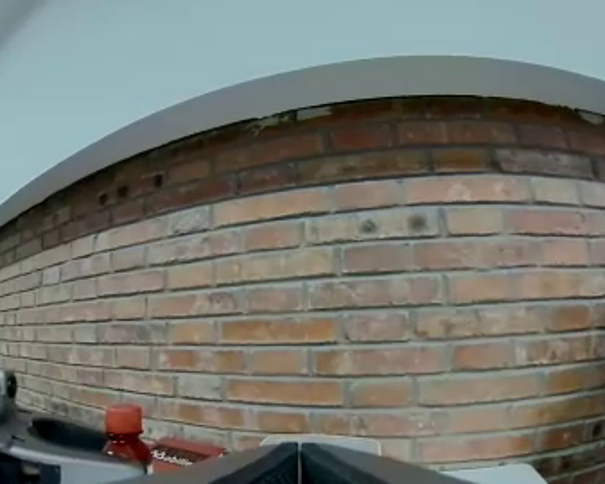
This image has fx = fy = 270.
Point (413, 314) sits 41.3 cm from the camera.
In this photo, of point (496, 273) and point (397, 149), the more distant one is point (397, 149).
Point (499, 273) is at a depth of 39.3 cm.
Along the camera's viewing axis, point (297, 189) is 49.9 cm out.
Measured from the camera, point (164, 113) is 44.4 cm away.
Point (157, 149) lies at roughly 59.5 cm from the camera.
